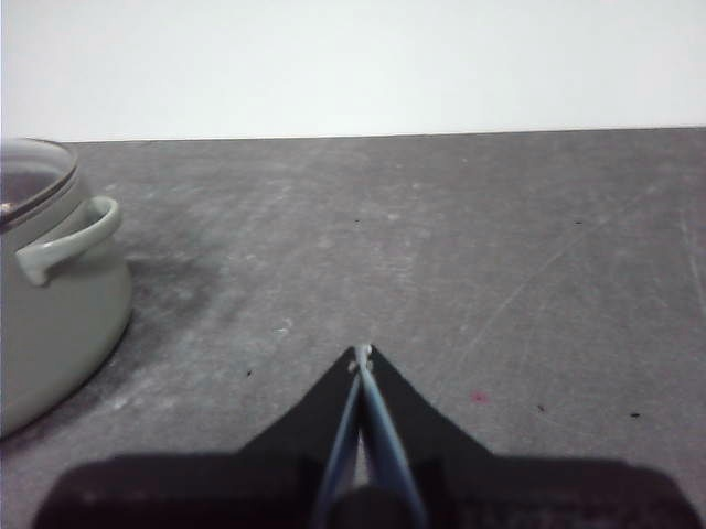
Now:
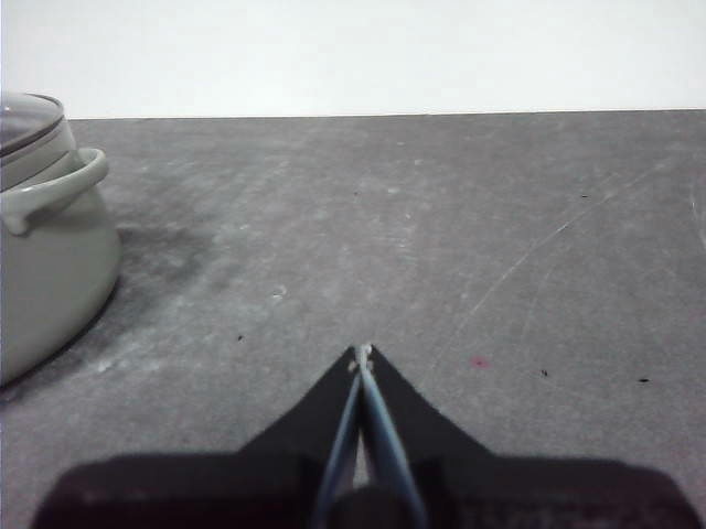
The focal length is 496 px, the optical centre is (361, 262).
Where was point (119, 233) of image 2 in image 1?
[129, 265]
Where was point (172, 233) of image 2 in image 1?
[180, 264]
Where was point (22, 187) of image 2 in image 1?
[43, 242]
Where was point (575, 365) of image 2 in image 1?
[569, 399]
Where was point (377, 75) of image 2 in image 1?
[376, 97]
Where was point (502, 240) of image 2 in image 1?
[499, 269]
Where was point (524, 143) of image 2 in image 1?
[520, 165]
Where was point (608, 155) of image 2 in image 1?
[602, 178]
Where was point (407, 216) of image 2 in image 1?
[407, 244]
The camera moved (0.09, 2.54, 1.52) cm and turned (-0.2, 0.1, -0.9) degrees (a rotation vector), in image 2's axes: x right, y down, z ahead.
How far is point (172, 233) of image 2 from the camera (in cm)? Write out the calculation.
Match in image 1: (180, 264)
Lens distortion: small
Corrected for the turn = (180, 264) rotated by (0.2, -0.1, 0.9) degrees = (179, 259)
Shift in y = 259 − 233 = 26 px
Pixels from centre = 259 − 262 = -3 px
Depth = (focal length × move down − pixels from centre × move ahead) ÷ shift = (496 × 2.54 − (-3) × 1.52) ÷ 26 = (1259.84 − (-4.56)) ÷ 26 = 1264.4 ÷ 26 = 48.6 cm
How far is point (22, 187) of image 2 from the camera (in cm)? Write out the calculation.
Match in image 1: (43, 242)
Lens distortion: small
Corrected for the turn = (43, 242) rotated by (0.2, -0.1, 0.9) degrees = (42, 235)
Shift in y = 235 − 187 = 48 px
Pixels from centre = 235 − 262 = -27 px
Depth = (focal length × move down − pixels from centre × move ahead) ÷ shift = (496 × 2.54 − (-27) × 1.52) ÷ 48 = (1259.84 − (-41.04)) ÷ 48 = 1300.88 ÷ 48 = 27.1 cm
